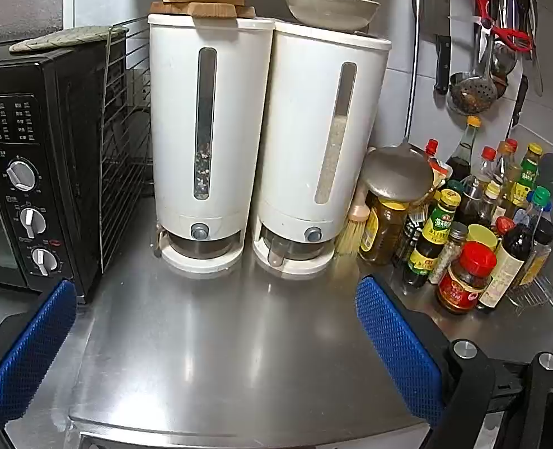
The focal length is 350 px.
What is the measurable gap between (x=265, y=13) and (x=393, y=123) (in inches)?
13.12

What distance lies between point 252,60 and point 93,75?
212mm

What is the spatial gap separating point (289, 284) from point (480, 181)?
0.446 m

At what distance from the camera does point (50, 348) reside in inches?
3.37

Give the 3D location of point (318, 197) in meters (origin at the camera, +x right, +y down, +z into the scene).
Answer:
(0.061, -0.038, 0.501)

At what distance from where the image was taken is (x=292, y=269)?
0.591 meters

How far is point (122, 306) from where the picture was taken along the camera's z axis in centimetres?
46.9

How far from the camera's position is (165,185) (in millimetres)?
473

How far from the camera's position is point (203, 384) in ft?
1.301

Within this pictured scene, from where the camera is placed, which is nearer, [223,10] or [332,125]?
[223,10]

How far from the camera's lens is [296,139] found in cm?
45.8

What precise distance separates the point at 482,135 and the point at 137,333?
805 mm

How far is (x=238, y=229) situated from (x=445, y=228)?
34.6 cm

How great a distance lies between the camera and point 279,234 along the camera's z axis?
1.822 ft

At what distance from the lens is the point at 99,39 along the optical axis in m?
0.359

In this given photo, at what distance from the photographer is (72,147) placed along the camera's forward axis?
346 mm

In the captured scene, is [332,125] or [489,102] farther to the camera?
[489,102]

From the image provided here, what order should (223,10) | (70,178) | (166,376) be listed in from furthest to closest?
(166,376), (70,178), (223,10)

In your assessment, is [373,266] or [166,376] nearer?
[166,376]

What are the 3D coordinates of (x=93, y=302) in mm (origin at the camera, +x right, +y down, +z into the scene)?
(-268, 126, 459)

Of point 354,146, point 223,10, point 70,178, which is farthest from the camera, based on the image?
point 354,146

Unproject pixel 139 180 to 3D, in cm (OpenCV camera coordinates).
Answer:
(-30.5, -9.4, 72.1)

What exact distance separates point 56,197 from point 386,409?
0.493 meters
